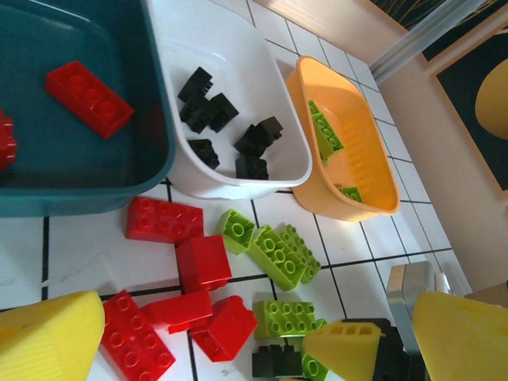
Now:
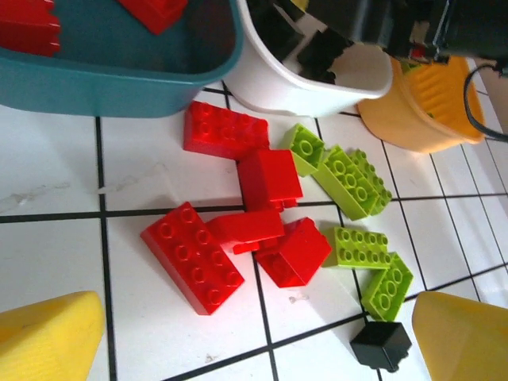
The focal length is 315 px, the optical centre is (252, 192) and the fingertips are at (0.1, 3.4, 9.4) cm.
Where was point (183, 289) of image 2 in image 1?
[117, 373]
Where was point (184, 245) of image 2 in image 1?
[118, 332]
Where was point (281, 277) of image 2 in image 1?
[213, 352]
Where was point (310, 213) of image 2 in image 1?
[245, 286]
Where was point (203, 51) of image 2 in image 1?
[145, 154]
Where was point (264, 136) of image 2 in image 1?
[199, 224]
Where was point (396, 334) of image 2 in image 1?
out of view
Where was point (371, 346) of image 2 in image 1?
out of view
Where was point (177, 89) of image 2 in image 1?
[116, 197]
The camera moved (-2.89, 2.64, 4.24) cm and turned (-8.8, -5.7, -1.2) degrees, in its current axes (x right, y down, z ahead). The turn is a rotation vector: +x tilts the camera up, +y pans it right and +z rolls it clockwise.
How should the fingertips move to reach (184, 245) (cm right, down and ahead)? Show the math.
Match in image 1: (118, 332)
Lens distortion: small
Corrected for the turn = (118, 332) rotated by (8.8, 5.7, 1.2) degrees = (157, 271)
Disparity in x = 157 - 184 = -27 px
Pixels from centre = 157 - 252 = -95 px
Depth = (focal length × move right - pixels from centre × move ahead) / disparity = (315 × (-2.89) - (-95) × 4.24) / (-27) = (-910.35 - (-402.8)) / (-27) = -507.55 / (-27) = 18.8 cm
Right of the camera = (x - centre x) × depth / focal length = (184 - 252) × 18.8 / 315 = -4.1 cm
Down from the camera = (y - centre y) × depth / focal length = (245 - 192) × 18.8 / 315 = 3.2 cm
Offset = (right, down, depth) - fingertips = (-4.1, 3.2, 18.8) - (0.1, 3.4, 9.4) = (-4.2, -0.2, 9.4) cm
If I closed now, would that point be between the fingertips? no
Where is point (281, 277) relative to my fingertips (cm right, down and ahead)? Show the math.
Match in image 1: (213, 352)
Lens distortion: small
Corrected for the turn = (213, 352) rotated by (8.8, 5.7, 1.2) degrees = (243, 294)
Disparity in x = 243 - 281 = -38 px
Pixels from centre = 243 - 252 = -9 px
Depth = (focal length × move right - pixels from centre × move ahead) / disparity = (315 × (-2.89) - (-9) × 4.24) / (-38) = (-910.35 - (-38.16)) / (-38) = -872.19 / (-38) = 23.0 cm
Right of the camera = (x - centre x) × depth / focal length = (281 - 252) × 23.0 / 315 = 2.1 cm
Down from the camera = (y - centre y) × depth / focal length = (277 - 192) × 23.0 / 315 = 6.2 cm
Offset = (right, down, depth) - fingertips = (2.1, 6.2, 23.0) - (0.1, 3.4, 9.4) = (2.0, 2.8, 13.6) cm
If I closed now, would that point be between the fingertips? no
